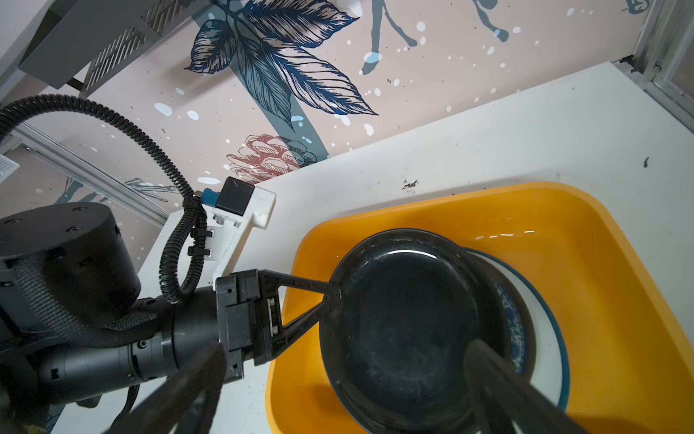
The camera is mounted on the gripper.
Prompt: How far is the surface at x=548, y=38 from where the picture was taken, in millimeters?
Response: It's about 388 mm away.

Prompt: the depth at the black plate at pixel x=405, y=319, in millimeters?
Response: Somewhere near 209 mm.

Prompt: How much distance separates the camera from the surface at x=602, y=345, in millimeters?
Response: The camera is 227 mm from the surface at x=602, y=345.

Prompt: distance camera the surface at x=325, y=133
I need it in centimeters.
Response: That's 55.5 cm.

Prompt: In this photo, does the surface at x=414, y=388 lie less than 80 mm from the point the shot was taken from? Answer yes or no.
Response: No

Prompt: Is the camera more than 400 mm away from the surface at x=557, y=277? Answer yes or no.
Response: No

